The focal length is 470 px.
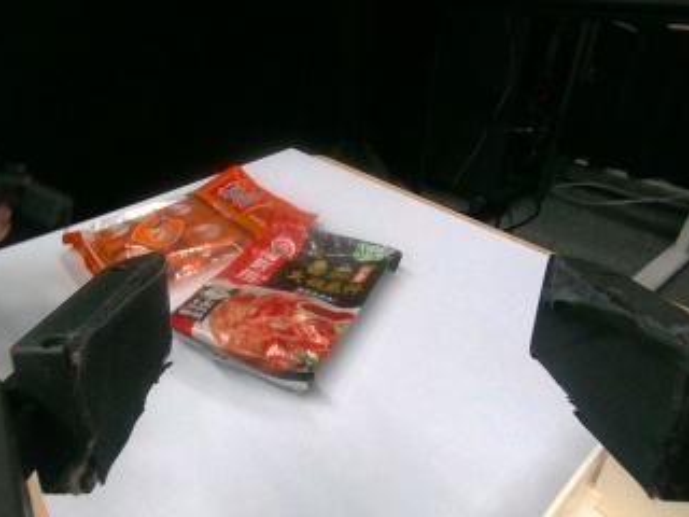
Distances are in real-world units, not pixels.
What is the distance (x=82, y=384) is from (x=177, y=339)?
0.371m

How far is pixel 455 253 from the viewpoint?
0.527 metres

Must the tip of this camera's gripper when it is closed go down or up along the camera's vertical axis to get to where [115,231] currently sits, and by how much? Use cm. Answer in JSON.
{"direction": "up", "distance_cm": 3.8}

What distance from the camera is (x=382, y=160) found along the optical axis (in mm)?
1804

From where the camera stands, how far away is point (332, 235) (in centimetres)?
50.5

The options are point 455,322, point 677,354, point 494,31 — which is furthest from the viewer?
point 494,31

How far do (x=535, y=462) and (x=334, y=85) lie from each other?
152.0 centimetres

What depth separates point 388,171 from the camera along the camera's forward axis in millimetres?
1792

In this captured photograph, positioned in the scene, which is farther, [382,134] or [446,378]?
[382,134]

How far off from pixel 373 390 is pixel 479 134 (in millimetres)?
1432

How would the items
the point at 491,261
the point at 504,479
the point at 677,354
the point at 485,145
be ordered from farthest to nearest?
the point at 485,145 > the point at 491,261 > the point at 504,479 > the point at 677,354

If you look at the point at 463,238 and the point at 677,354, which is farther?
the point at 463,238

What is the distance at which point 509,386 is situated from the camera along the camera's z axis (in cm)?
37.6

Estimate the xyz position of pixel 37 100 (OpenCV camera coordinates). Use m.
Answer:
(-0.678, -0.351, 0.974)

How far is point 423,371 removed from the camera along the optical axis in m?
0.387

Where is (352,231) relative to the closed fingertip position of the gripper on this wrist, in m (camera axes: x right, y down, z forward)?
(0.009, -0.039, 0.450)

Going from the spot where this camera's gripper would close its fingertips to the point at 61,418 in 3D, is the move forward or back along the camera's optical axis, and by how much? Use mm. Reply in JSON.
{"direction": "back", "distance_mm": 50}

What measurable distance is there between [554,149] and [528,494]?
1561 millimetres

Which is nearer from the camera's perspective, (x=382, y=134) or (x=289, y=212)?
(x=289, y=212)

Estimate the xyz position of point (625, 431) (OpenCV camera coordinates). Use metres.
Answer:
(0.044, 0.027, 0.078)

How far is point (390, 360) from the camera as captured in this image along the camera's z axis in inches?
15.60

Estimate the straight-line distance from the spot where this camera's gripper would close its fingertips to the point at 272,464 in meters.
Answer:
0.248

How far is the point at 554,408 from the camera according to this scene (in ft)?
1.180

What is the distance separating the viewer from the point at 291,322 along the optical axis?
14.92 inches

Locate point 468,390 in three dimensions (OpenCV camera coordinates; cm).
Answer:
(9.5, 10.3, 37.1)

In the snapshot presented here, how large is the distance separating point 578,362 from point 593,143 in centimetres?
234.8

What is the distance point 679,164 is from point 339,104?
4.511 feet
